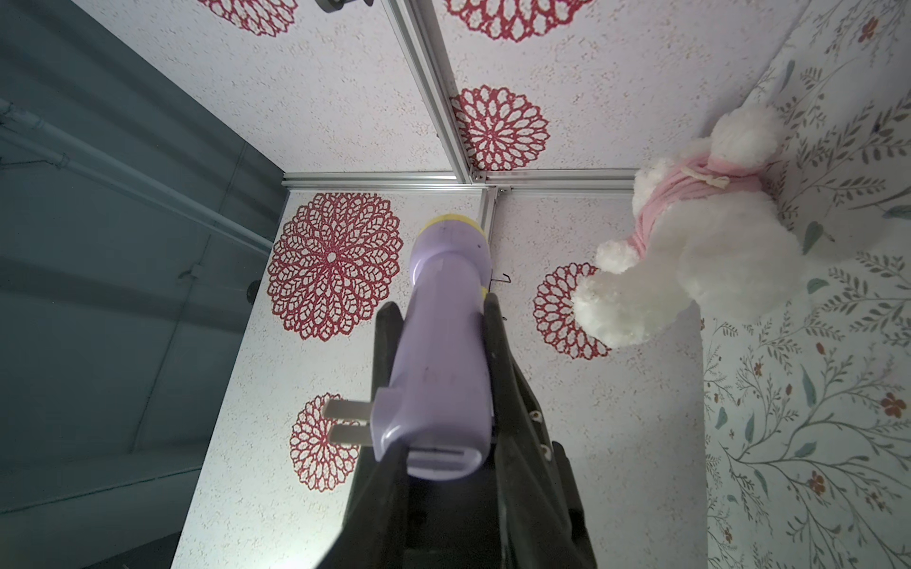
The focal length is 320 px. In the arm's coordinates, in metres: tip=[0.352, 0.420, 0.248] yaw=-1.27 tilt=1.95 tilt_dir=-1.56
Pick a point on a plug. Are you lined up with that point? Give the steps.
Plug: pixel (354, 410)
Where the gripper would land if lowered vertically: (453, 460)
Offset right in the picture ≈ -0.002 m
Offset up in the picture ≈ -0.008 m, after correcting for the viewing angle (in raw pixels, the point is above the landing spot)
Picture right, in the arm's axes = (cos(yaw), sin(yaw)) = (cos(-1.27), sin(-1.27)) = (0.296, -0.955)
Picture up, in the arm's axes = (-sin(yaw), cos(yaw)) = (0.955, 0.296)
Move = offset right * picture right + offset up * picture up = -0.002 * (0.296, -0.955) + (-0.008) * (0.955, 0.296) = (-0.008, 0.000) m
New position = tip + move = (0.352, 0.420) + (-0.008, 0.000) = (0.344, 0.420) m
Length of the move = sqrt((-0.008)^2 + 0.000^2) = 0.008 m
Lined up (within 0.02 m)? 0.008 < 0.02, so yes
